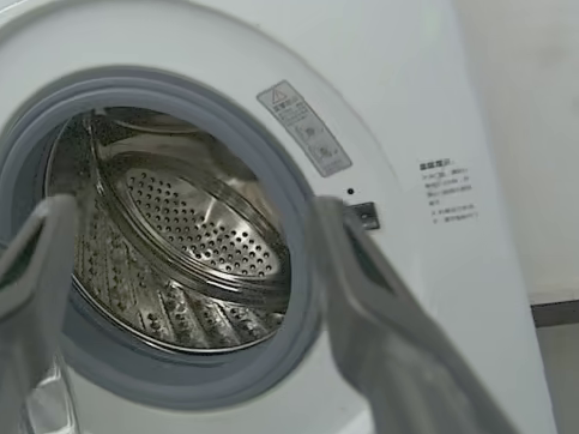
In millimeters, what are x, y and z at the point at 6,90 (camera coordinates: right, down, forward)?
(-255, -115, 496)

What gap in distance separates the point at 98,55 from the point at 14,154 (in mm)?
140

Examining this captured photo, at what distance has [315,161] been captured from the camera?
462 millimetres

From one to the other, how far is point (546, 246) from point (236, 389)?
694mm

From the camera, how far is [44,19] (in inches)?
17.93

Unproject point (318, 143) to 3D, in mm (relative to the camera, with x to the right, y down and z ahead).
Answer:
(20, -57, 455)

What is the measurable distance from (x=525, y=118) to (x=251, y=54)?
0.68 meters

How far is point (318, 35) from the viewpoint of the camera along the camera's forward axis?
1.326 feet

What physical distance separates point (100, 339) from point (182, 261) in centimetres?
31.6

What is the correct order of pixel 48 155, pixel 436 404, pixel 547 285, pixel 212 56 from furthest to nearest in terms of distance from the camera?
pixel 547 285, pixel 48 155, pixel 212 56, pixel 436 404

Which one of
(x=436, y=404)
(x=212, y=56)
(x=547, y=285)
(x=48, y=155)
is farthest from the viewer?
(x=547, y=285)

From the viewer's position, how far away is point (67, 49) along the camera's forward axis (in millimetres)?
464

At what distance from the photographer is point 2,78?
0.49 m

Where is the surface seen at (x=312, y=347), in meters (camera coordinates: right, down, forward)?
(0.017, 0.111, 0.530)

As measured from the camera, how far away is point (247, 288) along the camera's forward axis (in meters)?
0.91

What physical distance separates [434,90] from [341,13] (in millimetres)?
79

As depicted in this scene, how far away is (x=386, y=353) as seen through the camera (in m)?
0.08

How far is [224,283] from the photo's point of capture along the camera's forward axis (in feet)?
3.02

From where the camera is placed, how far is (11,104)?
19.77 inches

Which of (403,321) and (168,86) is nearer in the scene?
(403,321)

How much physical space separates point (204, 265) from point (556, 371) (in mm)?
554

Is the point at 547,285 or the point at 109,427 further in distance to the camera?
the point at 547,285

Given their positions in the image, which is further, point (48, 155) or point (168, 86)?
point (48, 155)
